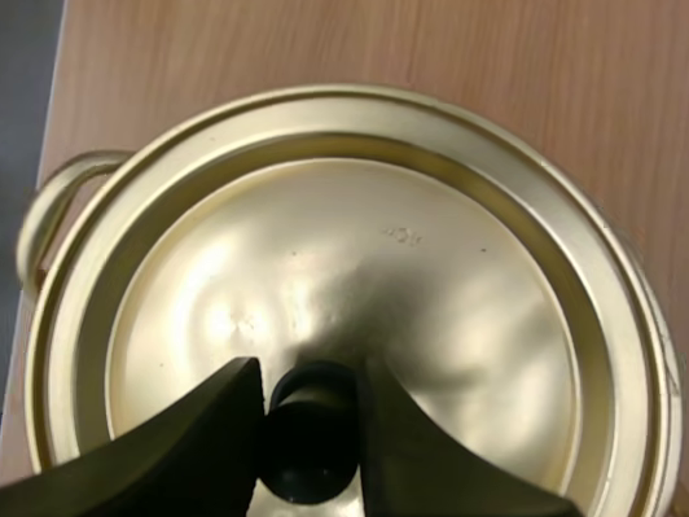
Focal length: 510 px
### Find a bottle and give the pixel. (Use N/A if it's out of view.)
N/A

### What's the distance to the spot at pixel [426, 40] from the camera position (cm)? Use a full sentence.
The estimated depth of the spot at pixel [426, 40] from the camera is 20.8 cm.

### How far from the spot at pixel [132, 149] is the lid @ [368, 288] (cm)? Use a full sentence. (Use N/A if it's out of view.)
A string stretched from the lid @ [368, 288] to the spot at pixel [132, 149] would measure 15.0 cm.

